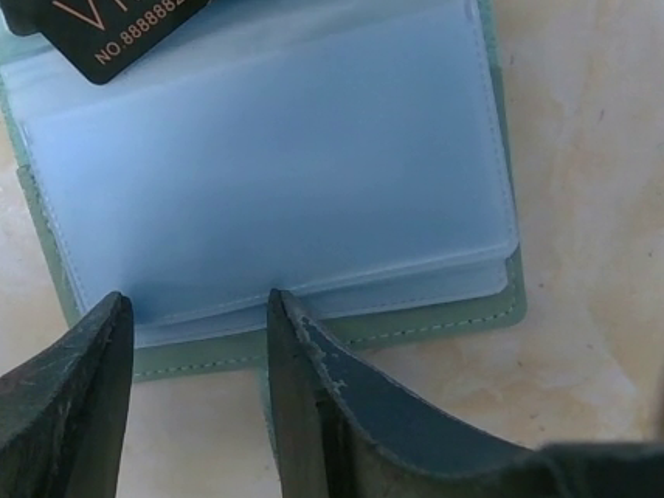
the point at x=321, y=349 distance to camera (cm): 10.9
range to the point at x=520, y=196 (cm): 15.5
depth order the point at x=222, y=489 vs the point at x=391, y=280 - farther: point at x=222, y=489
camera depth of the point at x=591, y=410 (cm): 17.5
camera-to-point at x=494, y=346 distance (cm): 16.7
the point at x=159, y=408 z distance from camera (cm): 16.6
